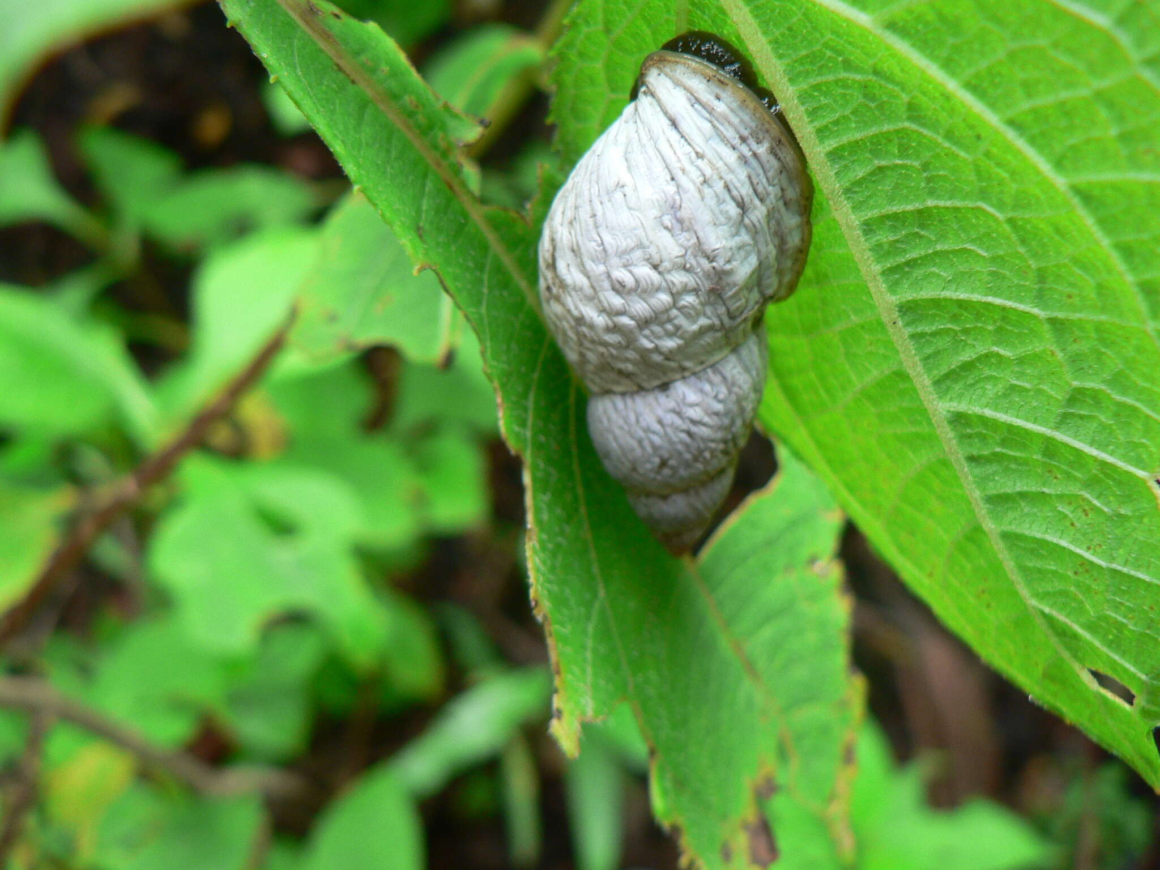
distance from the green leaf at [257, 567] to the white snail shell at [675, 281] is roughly 11.5 cm
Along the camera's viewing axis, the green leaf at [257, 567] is 19.5 cm out.
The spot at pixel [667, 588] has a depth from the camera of 12.2 cm.
